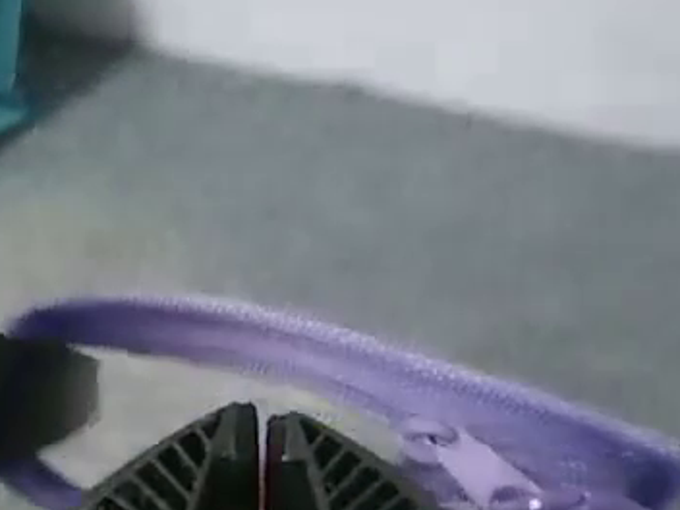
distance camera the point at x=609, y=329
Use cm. ~40.9 cm
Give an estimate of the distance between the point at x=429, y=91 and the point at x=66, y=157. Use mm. ~236 mm
